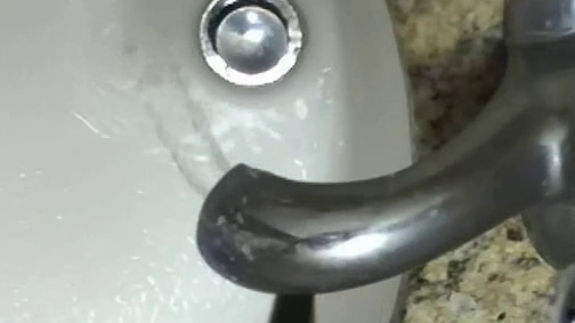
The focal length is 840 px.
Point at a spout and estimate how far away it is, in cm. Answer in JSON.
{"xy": [298, 239], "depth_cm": 23.9}
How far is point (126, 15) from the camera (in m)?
0.41
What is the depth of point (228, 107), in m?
0.45
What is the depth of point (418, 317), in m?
0.35
